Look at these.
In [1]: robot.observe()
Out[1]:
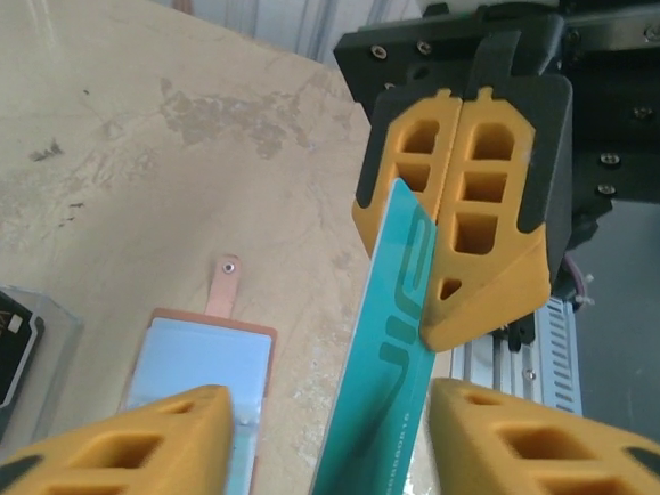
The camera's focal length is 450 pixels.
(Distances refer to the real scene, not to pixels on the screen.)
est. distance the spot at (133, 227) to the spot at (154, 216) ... 2.1 centimetres.
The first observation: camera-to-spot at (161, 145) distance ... 47.0 centimetres.
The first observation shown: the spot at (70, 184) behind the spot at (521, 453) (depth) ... 34.0 centimetres.
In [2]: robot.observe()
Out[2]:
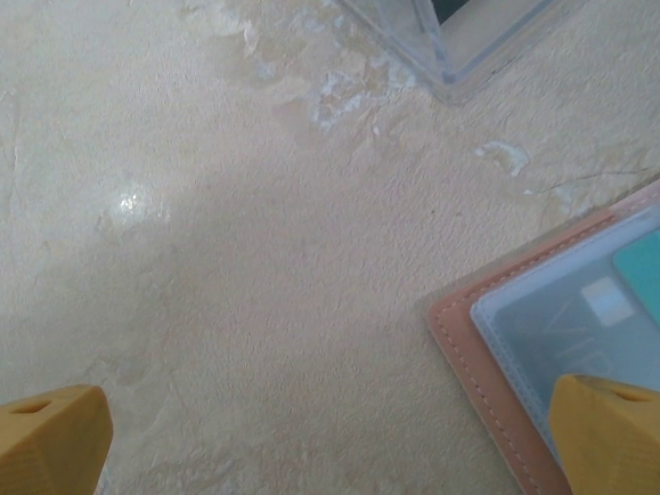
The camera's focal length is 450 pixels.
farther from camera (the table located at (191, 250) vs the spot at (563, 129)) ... The table located at (191, 250).
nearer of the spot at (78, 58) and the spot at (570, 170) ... The spot at (570, 170).
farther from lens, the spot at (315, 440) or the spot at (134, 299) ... The spot at (134, 299).
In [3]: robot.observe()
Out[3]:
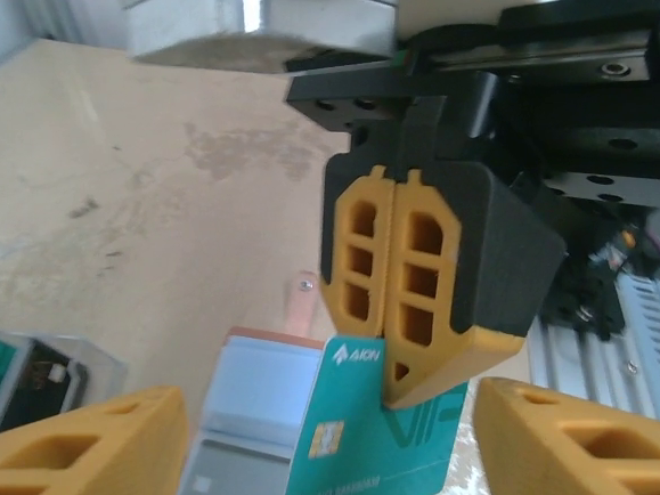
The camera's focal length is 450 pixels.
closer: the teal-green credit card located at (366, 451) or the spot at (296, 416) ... The teal-green credit card located at (366, 451).
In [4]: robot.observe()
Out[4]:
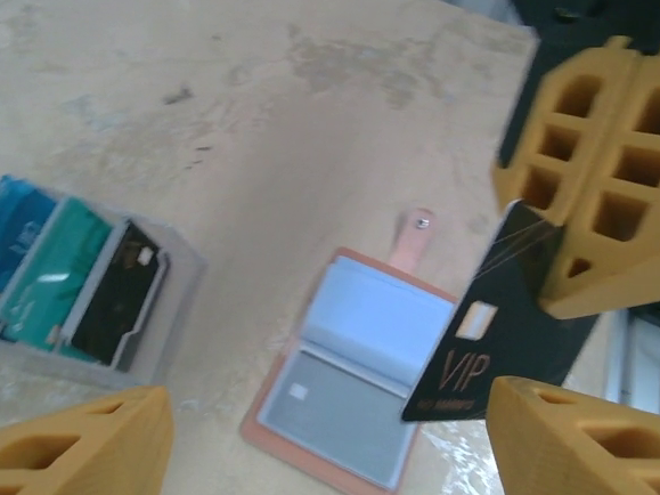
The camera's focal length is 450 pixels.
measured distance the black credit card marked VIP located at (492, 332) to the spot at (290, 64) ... 43.3 centimetres.
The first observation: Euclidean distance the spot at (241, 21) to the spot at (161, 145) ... 33.0 centimetres.
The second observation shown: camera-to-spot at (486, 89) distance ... 13.9 centimetres.
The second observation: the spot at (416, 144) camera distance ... 14.2 centimetres.
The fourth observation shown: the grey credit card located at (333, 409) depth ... 29.3 centimetres.
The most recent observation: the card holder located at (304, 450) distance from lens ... 28.3 centimetres.
